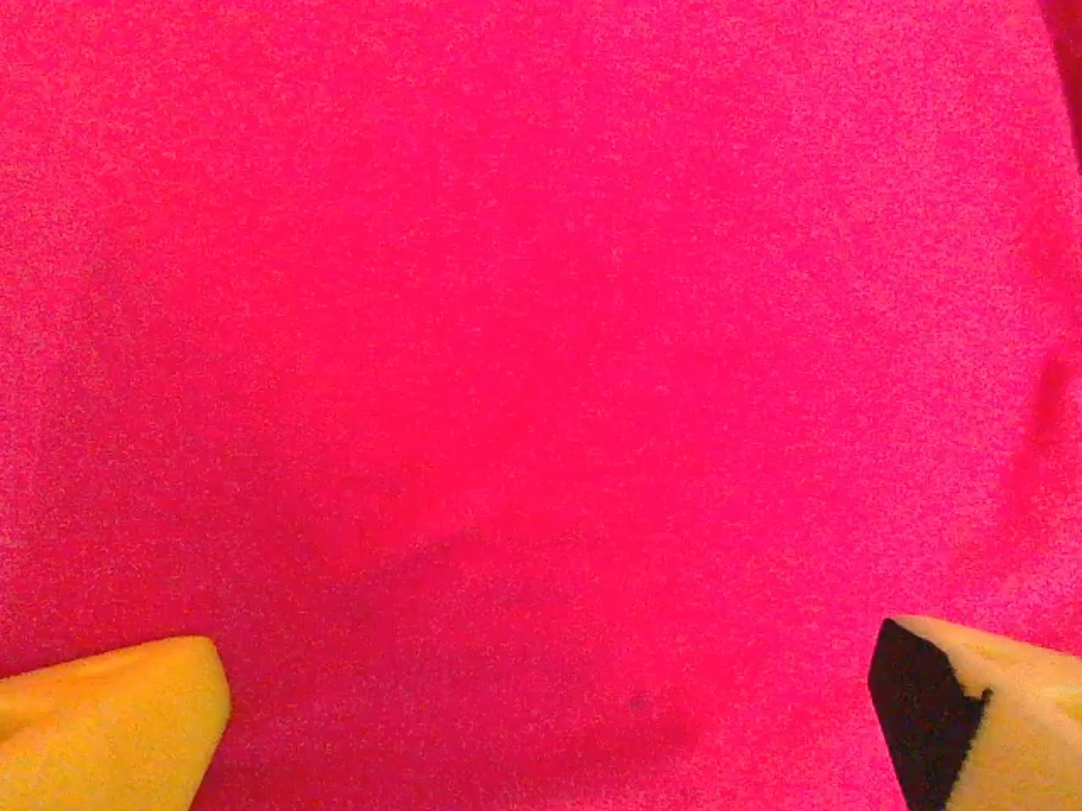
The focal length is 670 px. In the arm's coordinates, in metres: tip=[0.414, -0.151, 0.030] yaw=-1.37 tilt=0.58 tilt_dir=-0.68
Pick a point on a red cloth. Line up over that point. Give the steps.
Red cloth: at (531, 370)
Spot straight below the gripper: (489, 605)
Gap right in the image ≈ 0.009 m
Gap up in the image ≈ 0.039 m
Image right, in the arm's axes = (cos(yaw), sin(yaw)) = (cos(-1.37), sin(-1.37)) = (0.199, -0.980)
Image up, in the arm's axes = (-sin(yaw), cos(yaw)) = (0.980, 0.199)
Move = gap right * image right + gap up * image up = 0.009 * (0.199, -0.980) + 0.039 * (0.980, 0.199) = (0.040, -0.001) m
Target = tip + move = (0.414, -0.151) + (0.040, -0.001) = (0.454, -0.152) m
Distance to move = sqrt(0.040^2 + (-0.001)^2) = 0.040 m
Already lined up (within 0.02 m)? 0.040 >= 0.02, so no
